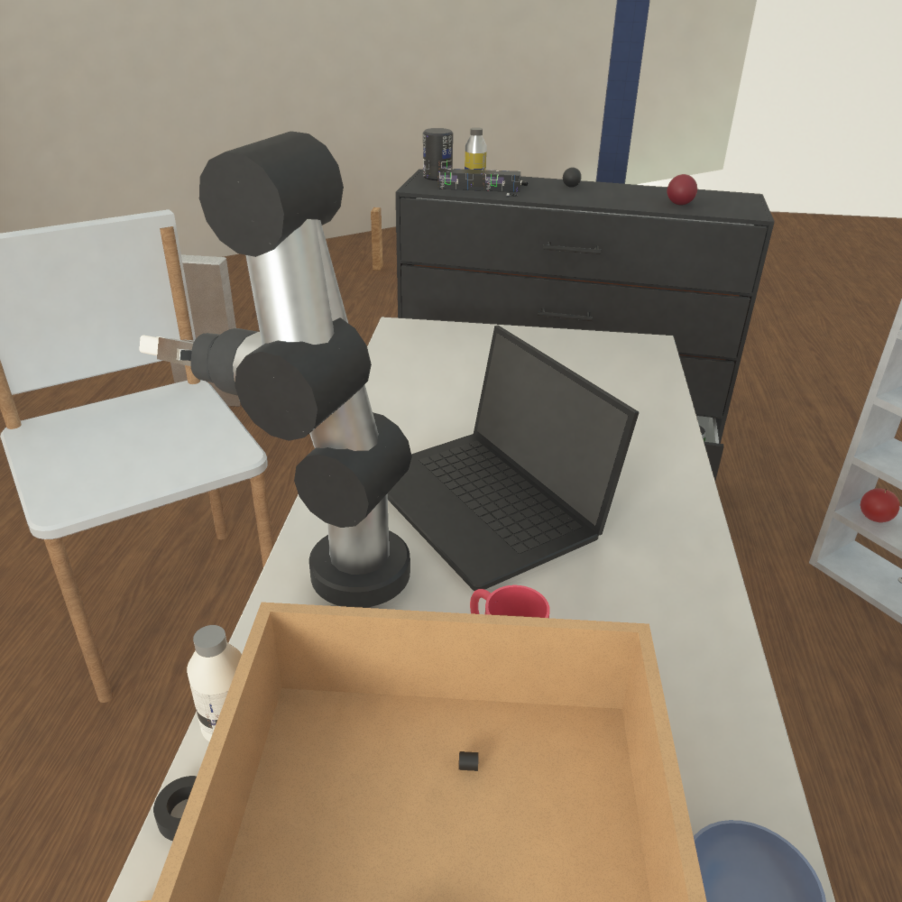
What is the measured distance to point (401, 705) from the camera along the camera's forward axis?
855mm

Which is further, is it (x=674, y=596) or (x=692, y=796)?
(x=674, y=596)

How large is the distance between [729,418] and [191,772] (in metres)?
2.236

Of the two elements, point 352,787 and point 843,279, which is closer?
point 352,787

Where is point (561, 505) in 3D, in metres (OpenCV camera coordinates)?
(0.161, 0.079, 1.147)

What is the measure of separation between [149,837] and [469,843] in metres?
0.296

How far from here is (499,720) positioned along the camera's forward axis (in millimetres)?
842

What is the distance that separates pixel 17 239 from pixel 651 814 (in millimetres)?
1460

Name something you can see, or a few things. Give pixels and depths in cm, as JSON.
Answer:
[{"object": "laptop", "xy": [520, 469], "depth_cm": 121.9}]

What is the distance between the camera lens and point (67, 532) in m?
1.390

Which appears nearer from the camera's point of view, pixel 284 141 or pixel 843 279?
pixel 284 141

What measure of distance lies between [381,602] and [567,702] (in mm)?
262

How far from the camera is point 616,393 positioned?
4.780 ft

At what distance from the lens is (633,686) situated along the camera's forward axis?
80.3cm

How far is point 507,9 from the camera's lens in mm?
4055

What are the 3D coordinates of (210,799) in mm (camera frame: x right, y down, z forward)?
(-197, 286, 647)

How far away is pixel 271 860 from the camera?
71.0 centimetres

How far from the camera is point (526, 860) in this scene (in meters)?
0.714
